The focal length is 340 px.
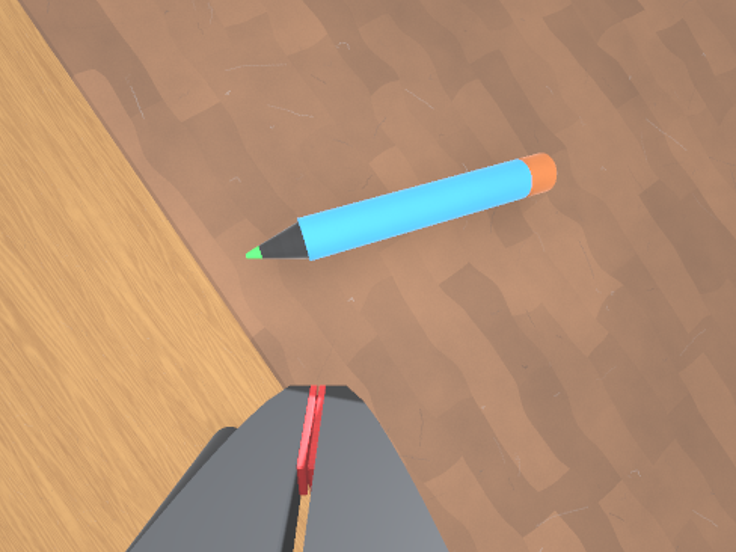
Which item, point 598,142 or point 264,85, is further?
point 598,142

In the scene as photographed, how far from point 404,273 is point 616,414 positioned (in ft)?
0.41

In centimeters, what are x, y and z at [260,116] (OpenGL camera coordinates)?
(-4.9, 7.2, -15.3)

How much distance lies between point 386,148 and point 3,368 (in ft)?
3.74

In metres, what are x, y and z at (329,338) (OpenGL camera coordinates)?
(-0.017, -0.027, -0.150)

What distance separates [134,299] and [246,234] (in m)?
0.92

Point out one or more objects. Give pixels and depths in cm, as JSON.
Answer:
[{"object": "marker", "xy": [410, 208], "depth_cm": 14.2}]

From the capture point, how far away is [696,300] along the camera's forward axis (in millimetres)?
182

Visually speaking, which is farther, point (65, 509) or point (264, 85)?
point (65, 509)

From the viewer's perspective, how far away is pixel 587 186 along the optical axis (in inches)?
6.98

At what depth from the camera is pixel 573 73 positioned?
182 millimetres

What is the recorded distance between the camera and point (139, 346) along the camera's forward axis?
877 mm

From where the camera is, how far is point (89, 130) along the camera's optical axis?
2.952 feet

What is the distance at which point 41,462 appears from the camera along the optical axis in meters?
0.82

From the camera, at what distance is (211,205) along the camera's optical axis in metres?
0.15

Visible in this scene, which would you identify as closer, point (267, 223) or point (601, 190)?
point (267, 223)

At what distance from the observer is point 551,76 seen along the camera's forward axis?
18.0 cm

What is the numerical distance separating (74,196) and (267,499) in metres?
1.12
